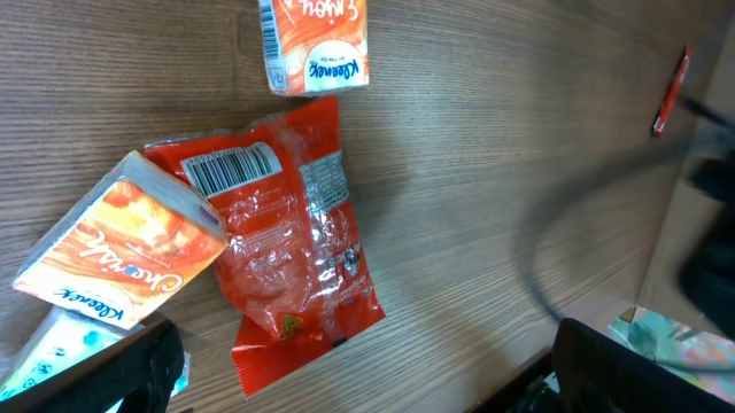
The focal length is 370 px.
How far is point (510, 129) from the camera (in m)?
0.367
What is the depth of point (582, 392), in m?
0.083
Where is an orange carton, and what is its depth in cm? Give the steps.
Position in the image: (316, 41)
Edge pixels: (263, 48), (367, 45)
Span in the image = sqrt((367 - 263)**2 + (48 - 45)**2) = 104 px
Real span ~ 5.5 cm
Distance = focal length * real span / span in the image = 370 * 5.5 / 104 = 19.6 cm
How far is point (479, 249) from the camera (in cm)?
39.5
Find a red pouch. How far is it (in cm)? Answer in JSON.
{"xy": [287, 240], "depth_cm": 20.3}
